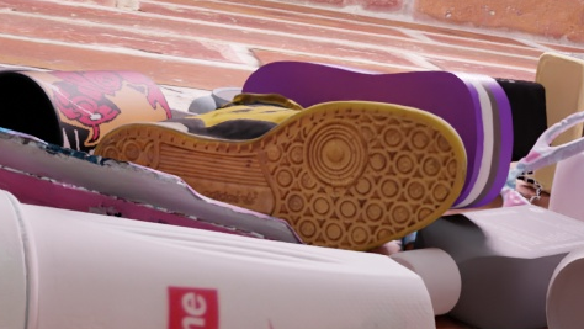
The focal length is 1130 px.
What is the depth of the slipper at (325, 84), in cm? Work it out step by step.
Opposite edges: (258, 67), (498, 199)
True span parallel to the image plane ≈ 18.3 cm
Span in pixels = sqrt((498 - 258)^2 + (199 - 67)^2) = 274 px
Distance from the camera = focal length * true span / span in pixels = 1130 * 18.3 / 274 = 75.5 cm
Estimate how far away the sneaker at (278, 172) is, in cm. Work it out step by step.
Opposite edges: (94, 151), (466, 151)
True span parallel to the image plane ≈ 22.4 cm
Span in pixels = 466 - 94 = 372 px
Distance from the camera = focal length * true span / span in pixels = 1130 * 22.4 / 372 = 68.0 cm
